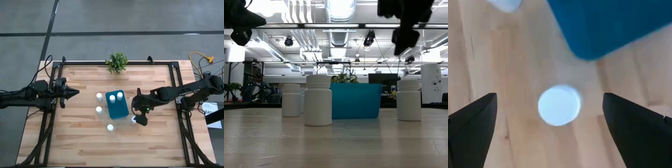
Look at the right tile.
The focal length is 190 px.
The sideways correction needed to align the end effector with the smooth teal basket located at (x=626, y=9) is 9.9 centimetres to the right.
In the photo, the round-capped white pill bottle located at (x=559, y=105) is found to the right of the gripper.
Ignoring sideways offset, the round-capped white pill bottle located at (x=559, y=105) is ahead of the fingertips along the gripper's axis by 6.1 centimetres.
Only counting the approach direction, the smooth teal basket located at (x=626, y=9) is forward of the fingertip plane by 14.9 centimetres.
